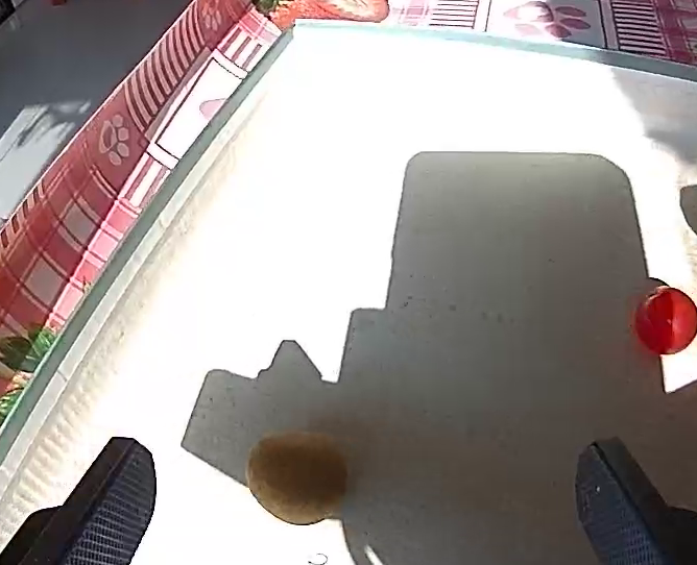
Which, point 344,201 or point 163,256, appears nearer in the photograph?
point 163,256

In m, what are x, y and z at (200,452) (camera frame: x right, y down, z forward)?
(-0.042, 0.048, 0.176)

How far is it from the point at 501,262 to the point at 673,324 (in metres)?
0.06

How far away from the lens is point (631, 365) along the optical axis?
17.6cm

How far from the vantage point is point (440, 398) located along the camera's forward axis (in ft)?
0.58

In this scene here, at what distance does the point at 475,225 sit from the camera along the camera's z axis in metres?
0.22

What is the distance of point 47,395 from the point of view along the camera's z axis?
164 millimetres

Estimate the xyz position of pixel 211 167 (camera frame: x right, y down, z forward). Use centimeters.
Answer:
(-4.9, -4.1, 22.5)

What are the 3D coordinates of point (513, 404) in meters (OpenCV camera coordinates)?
(0.046, 0.034, 0.174)

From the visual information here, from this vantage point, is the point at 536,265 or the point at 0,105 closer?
the point at 536,265

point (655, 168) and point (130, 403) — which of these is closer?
point (130, 403)

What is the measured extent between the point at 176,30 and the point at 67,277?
0.379 ft

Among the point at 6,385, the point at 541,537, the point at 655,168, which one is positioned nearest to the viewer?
the point at 541,537

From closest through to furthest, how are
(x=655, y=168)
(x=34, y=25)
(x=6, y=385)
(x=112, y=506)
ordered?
(x=112, y=506)
(x=6, y=385)
(x=655, y=168)
(x=34, y=25)

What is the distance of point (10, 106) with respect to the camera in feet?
4.72

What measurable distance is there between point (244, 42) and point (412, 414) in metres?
0.21

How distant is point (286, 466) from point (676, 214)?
0.534 ft

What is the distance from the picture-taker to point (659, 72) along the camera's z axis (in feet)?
0.74

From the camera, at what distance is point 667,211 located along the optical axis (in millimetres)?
213

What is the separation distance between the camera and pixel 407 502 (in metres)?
0.16

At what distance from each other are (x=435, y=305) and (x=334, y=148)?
8.7 centimetres

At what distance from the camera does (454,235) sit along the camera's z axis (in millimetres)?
216

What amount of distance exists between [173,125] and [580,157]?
165mm
